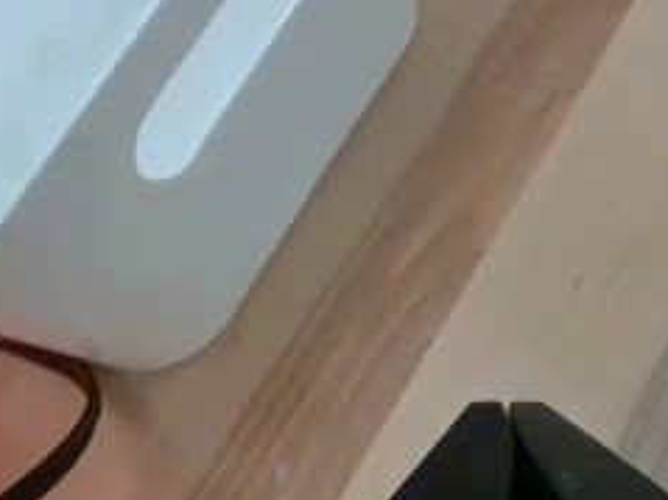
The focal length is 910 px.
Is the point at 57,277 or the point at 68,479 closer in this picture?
the point at 57,277

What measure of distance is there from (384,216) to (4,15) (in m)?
0.133

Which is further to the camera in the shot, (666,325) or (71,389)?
(71,389)

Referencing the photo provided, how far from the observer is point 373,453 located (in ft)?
0.617

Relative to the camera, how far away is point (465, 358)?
0.621ft

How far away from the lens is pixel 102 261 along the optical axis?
161 millimetres

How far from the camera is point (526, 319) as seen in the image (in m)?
0.188

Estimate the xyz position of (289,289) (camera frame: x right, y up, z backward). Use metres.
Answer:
(-0.010, -0.009, -0.209)

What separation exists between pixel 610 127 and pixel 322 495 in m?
0.102

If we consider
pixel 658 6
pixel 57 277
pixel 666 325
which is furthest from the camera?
pixel 658 6

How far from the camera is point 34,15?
10.45 inches

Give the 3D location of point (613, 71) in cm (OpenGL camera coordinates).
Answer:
(6.4, 4.1, -20.4)

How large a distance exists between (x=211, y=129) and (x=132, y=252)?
0.086 ft

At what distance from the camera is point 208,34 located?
0.566 feet

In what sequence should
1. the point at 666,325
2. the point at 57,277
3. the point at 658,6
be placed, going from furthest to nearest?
the point at 658,6
the point at 666,325
the point at 57,277

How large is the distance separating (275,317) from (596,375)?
0.073 m

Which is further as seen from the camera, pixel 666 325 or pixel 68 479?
pixel 68 479

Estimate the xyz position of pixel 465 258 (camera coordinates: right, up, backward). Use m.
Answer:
(0.029, -0.002, -0.198)

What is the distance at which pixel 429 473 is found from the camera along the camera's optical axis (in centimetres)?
8.3

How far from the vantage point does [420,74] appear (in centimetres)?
22.0

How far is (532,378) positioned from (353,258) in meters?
0.050

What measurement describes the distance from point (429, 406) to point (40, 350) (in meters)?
0.096

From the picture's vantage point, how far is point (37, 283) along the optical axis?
15.4 centimetres
